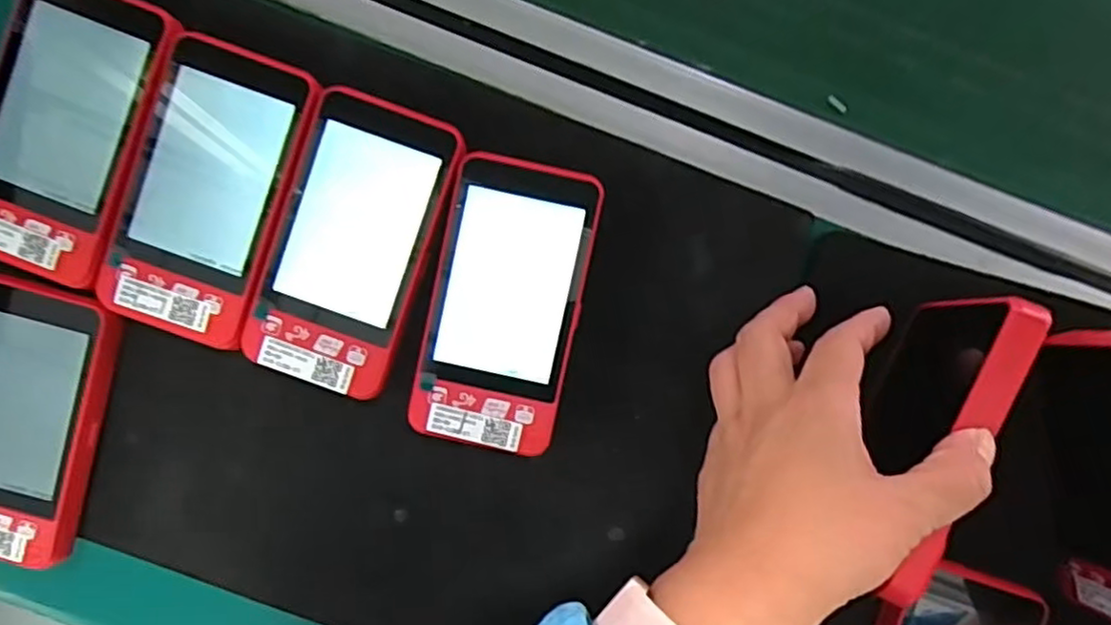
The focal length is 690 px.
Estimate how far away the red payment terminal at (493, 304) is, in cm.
29.6
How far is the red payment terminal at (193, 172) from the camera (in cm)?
28.3
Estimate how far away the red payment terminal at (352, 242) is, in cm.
29.1
